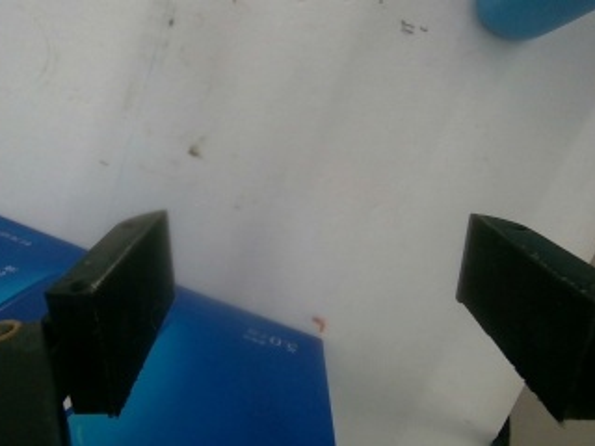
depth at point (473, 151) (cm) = 24.7
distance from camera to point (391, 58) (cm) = 23.7
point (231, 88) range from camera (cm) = 23.8
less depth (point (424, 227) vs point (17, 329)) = point (17, 329)
